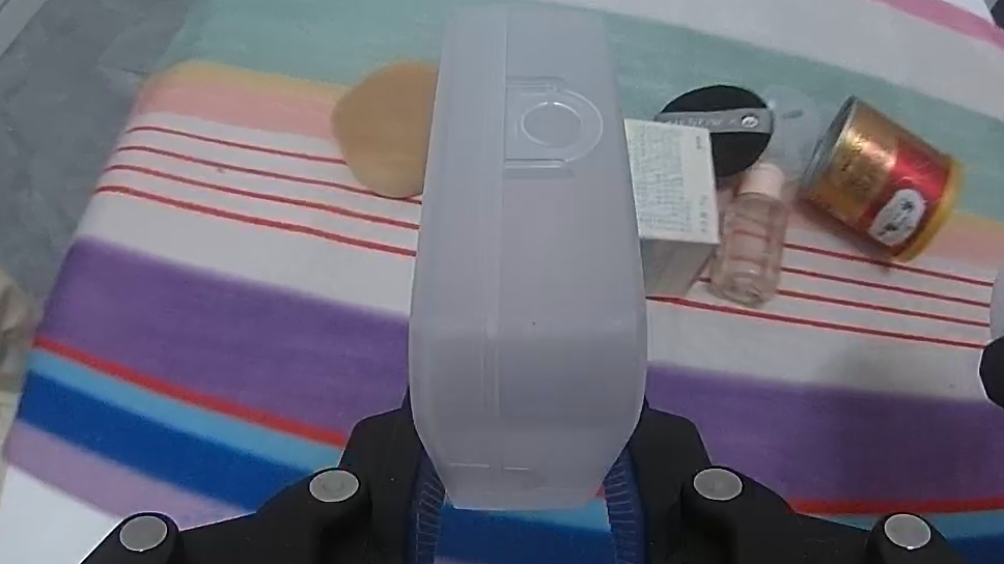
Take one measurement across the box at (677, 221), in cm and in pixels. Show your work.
Real size ≈ 6.6 cm
Opposite edges: (666, 123), (685, 291)
Size in pixels = √((685 − 666)² + (291 − 123)²) = 169 px
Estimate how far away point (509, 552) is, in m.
0.202
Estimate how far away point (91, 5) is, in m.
0.961
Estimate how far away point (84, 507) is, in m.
0.189
